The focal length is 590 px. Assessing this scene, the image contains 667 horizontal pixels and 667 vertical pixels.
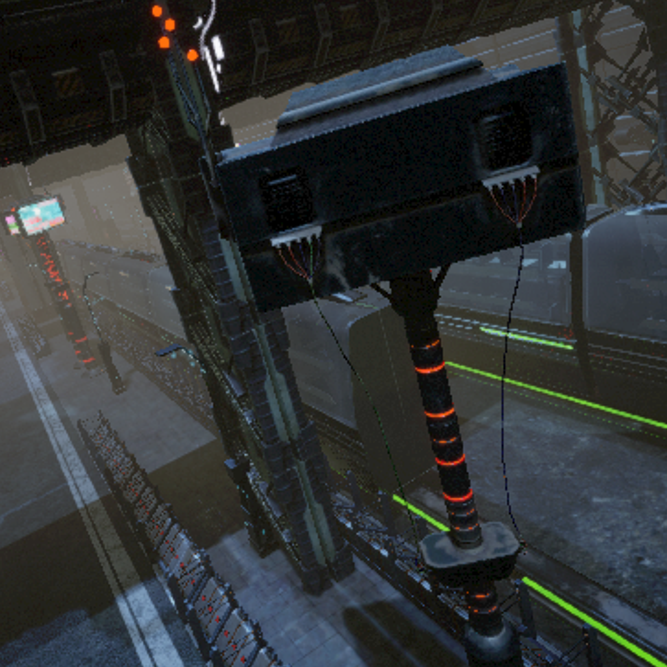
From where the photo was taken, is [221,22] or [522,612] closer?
[221,22]

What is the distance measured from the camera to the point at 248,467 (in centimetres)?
1364

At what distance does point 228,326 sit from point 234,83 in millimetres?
4295

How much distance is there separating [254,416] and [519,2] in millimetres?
10443

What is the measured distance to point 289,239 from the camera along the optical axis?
454cm

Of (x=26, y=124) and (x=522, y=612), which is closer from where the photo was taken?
(x=26, y=124)

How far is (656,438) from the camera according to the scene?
57.1ft

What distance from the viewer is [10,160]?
8.72 meters

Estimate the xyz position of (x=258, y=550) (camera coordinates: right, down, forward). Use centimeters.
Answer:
(-189, 514, 1421)

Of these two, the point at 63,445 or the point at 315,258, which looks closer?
the point at 315,258

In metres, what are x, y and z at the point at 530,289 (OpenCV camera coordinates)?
(6.43, -1.56, 21.13)

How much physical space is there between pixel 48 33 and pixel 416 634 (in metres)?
11.9

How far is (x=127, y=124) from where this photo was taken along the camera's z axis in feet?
30.5

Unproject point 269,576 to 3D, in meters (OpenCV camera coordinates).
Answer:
(-1.57, 5.50, 13.68)

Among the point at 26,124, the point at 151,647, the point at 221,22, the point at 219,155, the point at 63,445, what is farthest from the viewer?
the point at 63,445

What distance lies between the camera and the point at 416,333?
5.36 m

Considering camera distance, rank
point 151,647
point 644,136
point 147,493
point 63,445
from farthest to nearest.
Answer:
1. point 644,136
2. point 63,445
3. point 147,493
4. point 151,647

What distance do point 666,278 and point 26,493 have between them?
20.1m

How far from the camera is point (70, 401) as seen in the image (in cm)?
2677

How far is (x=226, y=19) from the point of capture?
932 centimetres

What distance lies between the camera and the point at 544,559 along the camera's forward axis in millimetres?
13232

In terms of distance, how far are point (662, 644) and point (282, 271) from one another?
10319mm

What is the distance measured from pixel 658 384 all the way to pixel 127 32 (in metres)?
14.4
